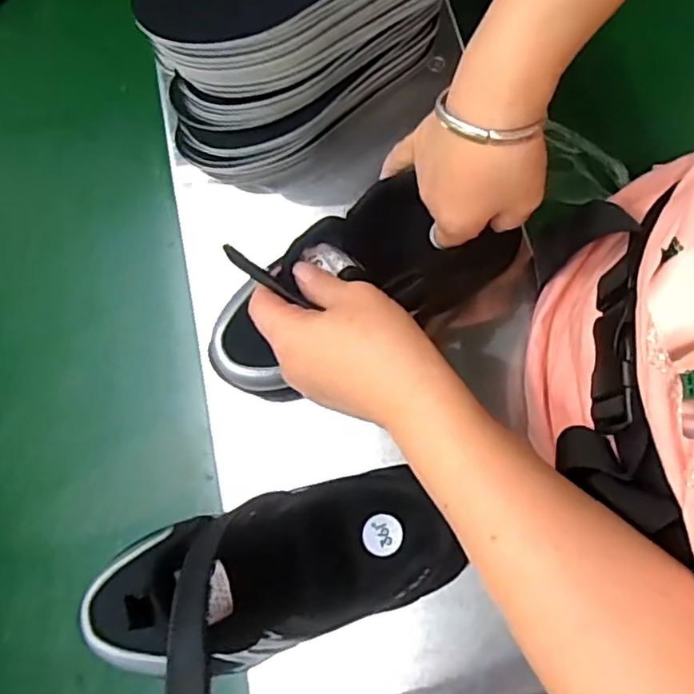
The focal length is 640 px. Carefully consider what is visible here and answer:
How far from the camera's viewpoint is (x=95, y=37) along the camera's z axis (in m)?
0.54

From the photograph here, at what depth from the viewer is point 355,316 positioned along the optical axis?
291 millimetres

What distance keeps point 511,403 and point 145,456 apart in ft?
0.88

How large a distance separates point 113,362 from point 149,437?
0.217ft

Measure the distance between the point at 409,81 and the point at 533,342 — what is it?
241 mm

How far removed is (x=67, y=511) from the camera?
46.6cm

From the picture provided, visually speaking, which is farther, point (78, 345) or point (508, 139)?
point (78, 345)

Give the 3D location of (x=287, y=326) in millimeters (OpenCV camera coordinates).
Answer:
(-27, -11, 309)

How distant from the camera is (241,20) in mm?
361

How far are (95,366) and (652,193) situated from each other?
40.3 cm

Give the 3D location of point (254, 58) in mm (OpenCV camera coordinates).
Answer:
(-54, -174, 375)

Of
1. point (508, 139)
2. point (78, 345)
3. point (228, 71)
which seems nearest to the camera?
point (508, 139)

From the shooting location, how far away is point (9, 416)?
0.49m

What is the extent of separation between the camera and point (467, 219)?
323mm

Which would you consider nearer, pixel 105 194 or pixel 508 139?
pixel 508 139

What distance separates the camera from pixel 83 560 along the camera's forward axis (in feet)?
1.47

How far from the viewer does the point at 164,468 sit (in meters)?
0.47

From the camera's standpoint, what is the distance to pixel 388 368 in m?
0.28

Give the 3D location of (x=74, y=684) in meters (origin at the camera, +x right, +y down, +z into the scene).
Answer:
(-0.160, 0.200, 0.434)

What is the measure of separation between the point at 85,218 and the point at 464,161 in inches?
13.30

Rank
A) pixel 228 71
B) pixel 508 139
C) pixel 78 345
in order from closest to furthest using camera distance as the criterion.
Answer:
pixel 508 139 < pixel 228 71 < pixel 78 345

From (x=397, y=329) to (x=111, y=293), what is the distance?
301 mm
